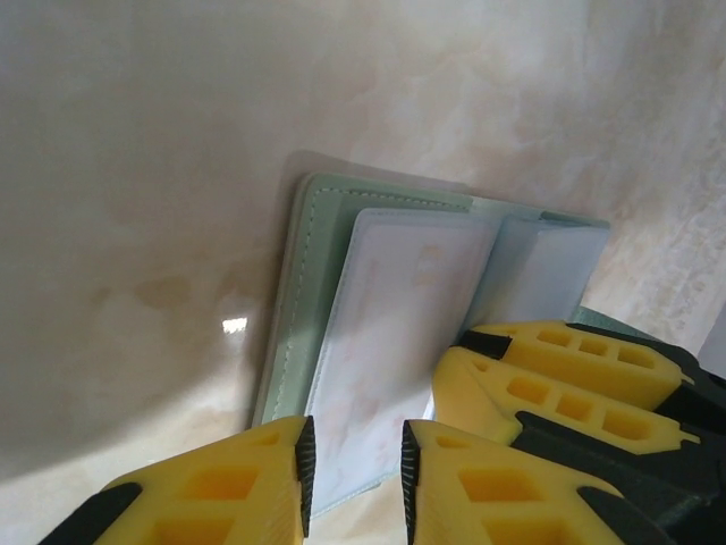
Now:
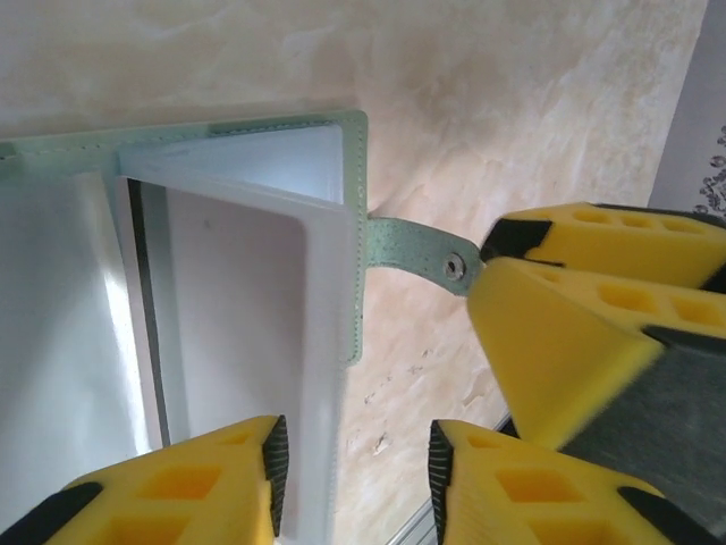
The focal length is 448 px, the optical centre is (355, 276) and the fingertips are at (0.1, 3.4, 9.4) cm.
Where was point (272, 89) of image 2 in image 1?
[549, 195]
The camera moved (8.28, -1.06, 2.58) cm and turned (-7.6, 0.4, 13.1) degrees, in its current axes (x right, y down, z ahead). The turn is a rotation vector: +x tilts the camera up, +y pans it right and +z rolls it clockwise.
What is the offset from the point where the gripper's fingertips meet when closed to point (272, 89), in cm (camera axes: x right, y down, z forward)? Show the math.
Match in image 1: (549, 195)
Lens distortion: small
Without the rotation = (549, 195) rotated by (7.6, -0.4, -13.1) degrees = (522, 89)
Parallax in x = 522 - 272 = 250 px
Pixels from centre = 522 - 355 = 167 px
Depth = (focal length * move right - pixels from centre * move ahead) / parallax = (448 * 8.28 - 167 * 2.58) / 250 = (3709.44 - 430.86) / 250 = 3278.58 / 250 = 13.1 cm
Right of the camera = (x - centre x) * depth / focal length = (272 - 355) * 13.1 / 448 = -2.4 cm
Down from the camera = (y - centre y) * depth / focal length = (89 - 276) * 13.1 / 448 = -5.5 cm
From the fingertips = (right, down, depth) - fingertips = (-2.4, -5.5, 13.1) - (0.1, 3.4, 9.4) = (-2.5, -8.9, 3.7) cm
Between the fingers? no
